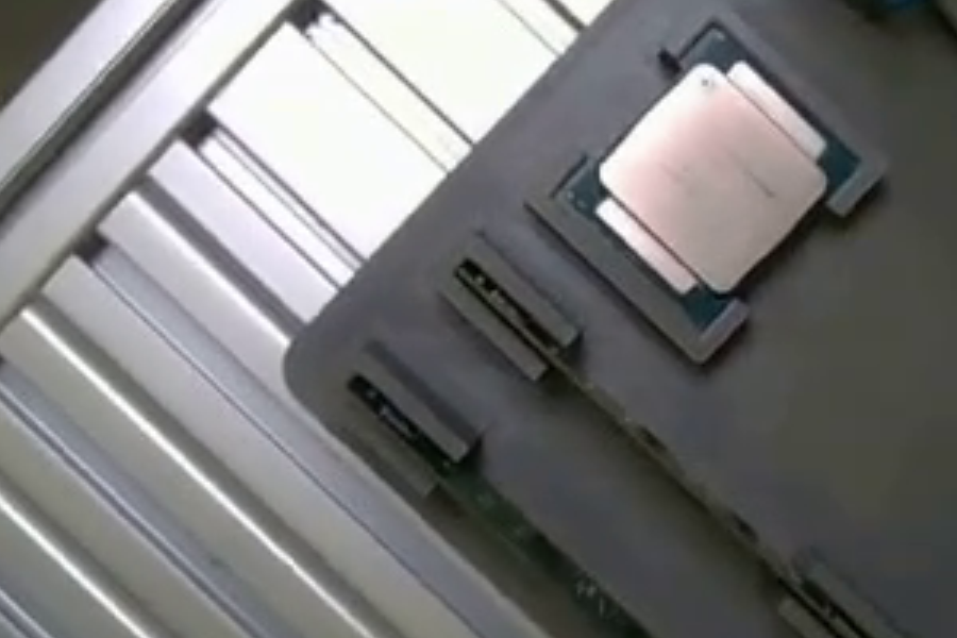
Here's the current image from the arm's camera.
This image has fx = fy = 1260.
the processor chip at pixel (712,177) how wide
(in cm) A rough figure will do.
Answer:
Looks like 5cm.
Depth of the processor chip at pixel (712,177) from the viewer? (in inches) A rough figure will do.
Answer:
It's about 11in away.
